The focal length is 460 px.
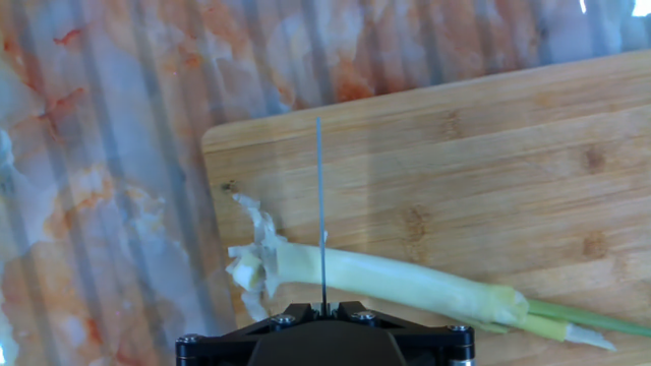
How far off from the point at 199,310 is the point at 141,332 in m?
0.046

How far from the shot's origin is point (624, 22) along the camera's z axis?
33.0 centimetres

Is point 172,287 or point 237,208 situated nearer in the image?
point 237,208

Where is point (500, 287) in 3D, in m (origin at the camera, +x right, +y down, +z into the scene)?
(0.117, 0.067, 0.314)

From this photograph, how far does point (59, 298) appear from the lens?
338 millimetres

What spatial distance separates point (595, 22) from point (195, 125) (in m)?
0.296

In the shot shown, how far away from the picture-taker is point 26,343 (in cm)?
33.9

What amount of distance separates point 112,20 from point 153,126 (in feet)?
0.256

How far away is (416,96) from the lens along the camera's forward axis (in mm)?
315

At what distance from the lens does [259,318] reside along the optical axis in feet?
1.055

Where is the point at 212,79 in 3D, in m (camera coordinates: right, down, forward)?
(-0.084, -0.078, 0.328)

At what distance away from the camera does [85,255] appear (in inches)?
13.22

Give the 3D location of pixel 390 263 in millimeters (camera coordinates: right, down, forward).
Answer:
(41, 50, 312)

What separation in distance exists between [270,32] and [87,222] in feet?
0.623

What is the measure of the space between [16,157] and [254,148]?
17.3 cm

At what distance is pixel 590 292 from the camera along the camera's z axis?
327 mm

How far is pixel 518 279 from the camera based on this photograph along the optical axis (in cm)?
32.5

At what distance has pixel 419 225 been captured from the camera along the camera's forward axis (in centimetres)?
32.0

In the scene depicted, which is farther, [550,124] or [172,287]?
[172,287]

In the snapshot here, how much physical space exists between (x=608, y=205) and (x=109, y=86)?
1.184ft
